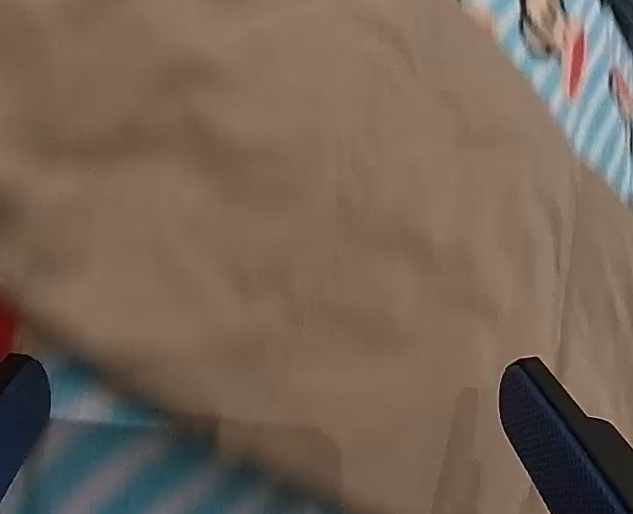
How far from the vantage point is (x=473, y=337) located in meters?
0.128

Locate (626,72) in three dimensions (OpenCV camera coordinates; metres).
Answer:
(0.183, -0.101, 0.263)

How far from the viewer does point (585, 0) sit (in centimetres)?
23.8

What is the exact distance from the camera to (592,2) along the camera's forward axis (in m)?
0.247

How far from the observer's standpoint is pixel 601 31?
0.801 feet

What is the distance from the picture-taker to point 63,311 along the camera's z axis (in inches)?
2.81

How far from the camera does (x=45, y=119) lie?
2.72 inches

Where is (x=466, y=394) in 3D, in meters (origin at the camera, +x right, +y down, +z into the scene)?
(0.037, 0.034, 0.125)

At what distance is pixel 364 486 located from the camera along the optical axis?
10.3cm

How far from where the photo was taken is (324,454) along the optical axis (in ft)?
0.321

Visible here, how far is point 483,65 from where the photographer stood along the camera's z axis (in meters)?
0.145

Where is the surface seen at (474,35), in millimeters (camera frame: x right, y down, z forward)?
(48, -64, 144)
